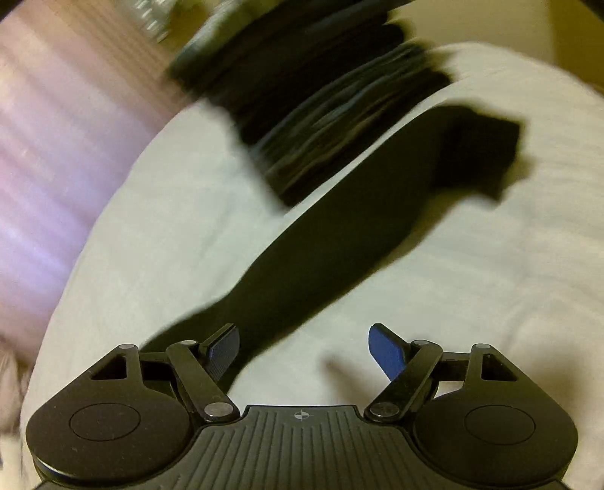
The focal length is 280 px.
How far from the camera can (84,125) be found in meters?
1.189

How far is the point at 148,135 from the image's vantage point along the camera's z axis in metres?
1.497

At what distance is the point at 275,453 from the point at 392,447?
23mm

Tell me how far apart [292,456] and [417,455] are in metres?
0.024

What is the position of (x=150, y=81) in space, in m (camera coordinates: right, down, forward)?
(-0.919, -1.125, 1.331)

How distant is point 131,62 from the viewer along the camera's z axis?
46.79 inches

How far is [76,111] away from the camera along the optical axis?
1114 millimetres

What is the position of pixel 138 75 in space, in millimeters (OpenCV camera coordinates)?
(-983, -1156, 1262)

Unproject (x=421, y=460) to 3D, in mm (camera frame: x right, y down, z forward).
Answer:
(24, 38, 39)

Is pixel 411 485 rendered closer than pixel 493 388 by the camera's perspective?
Yes

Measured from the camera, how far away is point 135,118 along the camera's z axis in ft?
4.564

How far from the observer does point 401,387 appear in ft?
0.212

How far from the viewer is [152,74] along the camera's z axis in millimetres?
1314

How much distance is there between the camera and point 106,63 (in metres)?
1.091

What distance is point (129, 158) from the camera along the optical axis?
1.474 meters

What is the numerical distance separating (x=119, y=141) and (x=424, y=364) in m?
1.908

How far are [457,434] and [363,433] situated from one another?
0.021 m

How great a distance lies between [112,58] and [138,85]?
28.2 centimetres

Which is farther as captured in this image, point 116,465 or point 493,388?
point 493,388

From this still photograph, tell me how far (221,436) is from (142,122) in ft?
6.276
